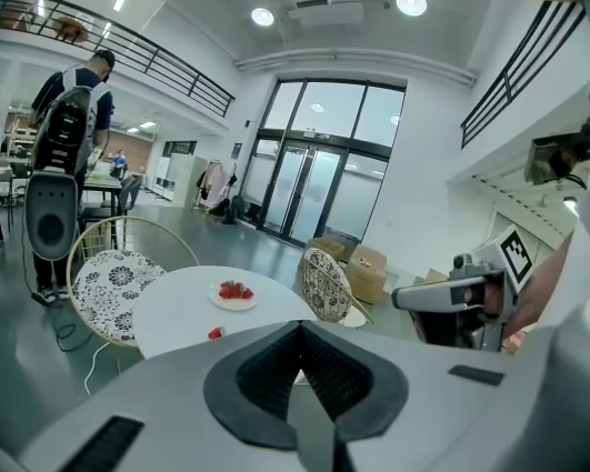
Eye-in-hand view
<question>Judge whether the loose strawberry at pixel (215, 332) lies more than 0.6 m away from the camera.</question>
<answer>No.</answer>
<question>Estimate how far from the lens the point at (365, 157) is. A rough figure will do. Tell me briefly.</question>
<answer>Roughly 3.4 m.</answer>
<question>Range to the point at (230, 186)? A rough figure will do. Tell me briefly.</question>
<answer>The camera is 4.0 m from the point at (230, 186).</answer>
<question>depth of the point at (229, 172)
A rough figure will do. Tell me briefly.</question>
<answer>It's 4.2 m away.</answer>
<question>Determine the distance from the point at (275, 269) to the loose strawberry at pixel (215, 332). A rough figure will do. Tell me briefly.</question>
<answer>I get 2.3 m.</answer>
<question>What depth does the camera see the point at (435, 218) at? A rough figure will do. Tell me briefly.</question>
<answer>I'd estimate 2.6 m.</answer>
<question>Estimate the distance between the camera and the point at (165, 219). A rough figure will do. Tell me briefly.</question>
<answer>Close to 3.1 m.</answer>
